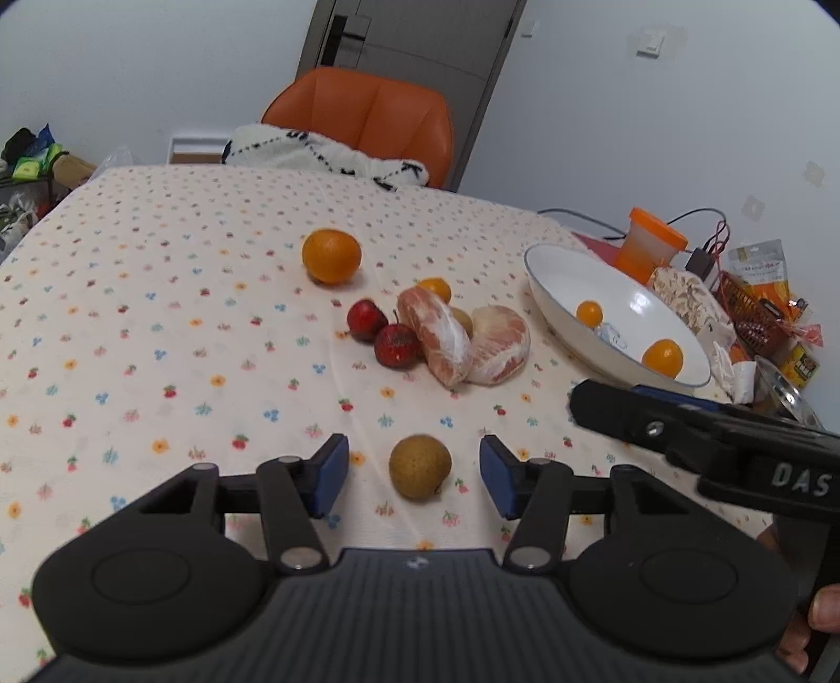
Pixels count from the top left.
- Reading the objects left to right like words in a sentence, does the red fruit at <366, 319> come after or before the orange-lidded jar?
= before
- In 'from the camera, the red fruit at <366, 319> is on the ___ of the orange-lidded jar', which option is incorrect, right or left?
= right
